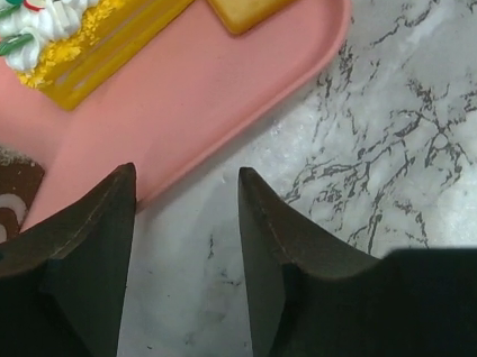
In a straight line, how far is the pink tray located at (199, 84) from the fingertips? Answer in meters. Round it.
I'd put it at 0.04 m.
